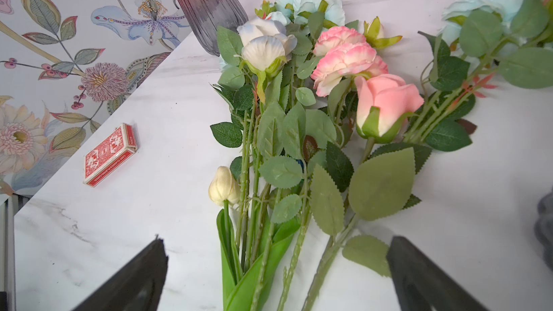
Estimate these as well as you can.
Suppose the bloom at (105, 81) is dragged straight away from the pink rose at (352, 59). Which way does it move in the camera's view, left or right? Left.
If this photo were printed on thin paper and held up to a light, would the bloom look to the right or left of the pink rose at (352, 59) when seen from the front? Left.
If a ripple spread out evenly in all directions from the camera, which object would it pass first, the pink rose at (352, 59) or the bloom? The pink rose.
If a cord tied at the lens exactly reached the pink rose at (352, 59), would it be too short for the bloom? Yes.
